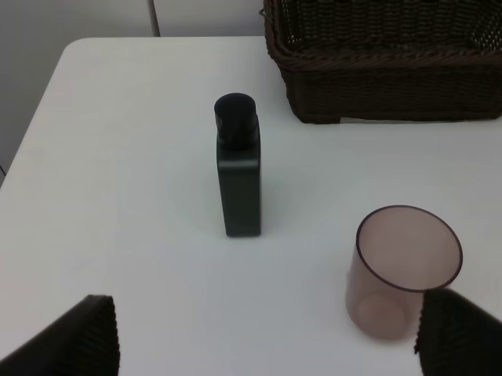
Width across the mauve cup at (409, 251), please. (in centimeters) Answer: About 6.3cm, judging by the image.
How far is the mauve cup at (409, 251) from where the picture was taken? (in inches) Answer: Around 13.8in.
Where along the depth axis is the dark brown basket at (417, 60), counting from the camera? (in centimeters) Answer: Depth: 44.2cm.
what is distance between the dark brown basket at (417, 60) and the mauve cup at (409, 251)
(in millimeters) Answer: Close to 192mm.
